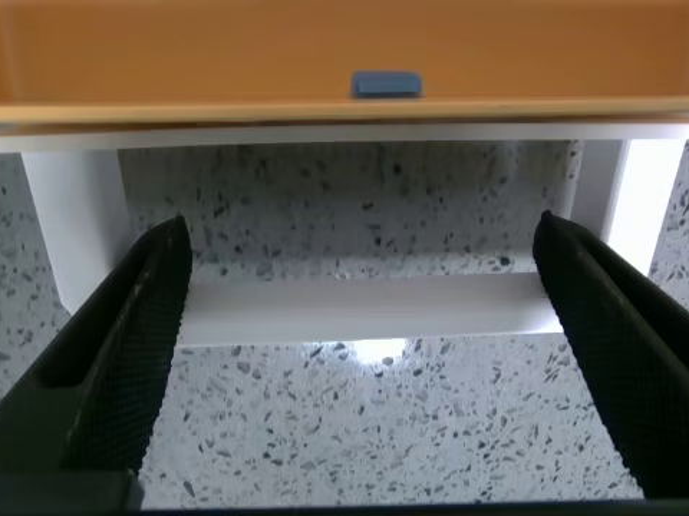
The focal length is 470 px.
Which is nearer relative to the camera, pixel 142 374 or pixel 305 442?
pixel 142 374

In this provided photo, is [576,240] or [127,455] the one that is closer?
[127,455]

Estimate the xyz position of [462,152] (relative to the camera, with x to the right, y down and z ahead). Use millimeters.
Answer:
(36, -32, 142)

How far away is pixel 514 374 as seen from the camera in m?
0.169

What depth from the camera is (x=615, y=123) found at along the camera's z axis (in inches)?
3.65

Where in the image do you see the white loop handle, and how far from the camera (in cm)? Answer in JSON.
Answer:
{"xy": [356, 304], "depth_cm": 12.0}

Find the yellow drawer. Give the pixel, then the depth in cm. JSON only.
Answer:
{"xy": [336, 58], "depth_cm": 12.2}

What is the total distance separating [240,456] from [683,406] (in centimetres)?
14.1

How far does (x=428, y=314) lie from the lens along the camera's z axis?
121 mm

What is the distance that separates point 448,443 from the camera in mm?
175

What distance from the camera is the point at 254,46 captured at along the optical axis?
0.120 m

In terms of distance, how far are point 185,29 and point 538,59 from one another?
0.094m

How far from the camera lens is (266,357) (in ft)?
0.514

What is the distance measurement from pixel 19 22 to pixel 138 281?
8.1 centimetres

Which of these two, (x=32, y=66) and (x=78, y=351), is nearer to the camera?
(x=78, y=351)

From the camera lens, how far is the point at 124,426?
0.077 meters

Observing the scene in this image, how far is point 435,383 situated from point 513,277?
5.7 cm

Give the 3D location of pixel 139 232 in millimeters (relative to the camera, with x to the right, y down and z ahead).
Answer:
(-63, -8, 139)

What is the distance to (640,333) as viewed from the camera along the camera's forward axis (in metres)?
0.082
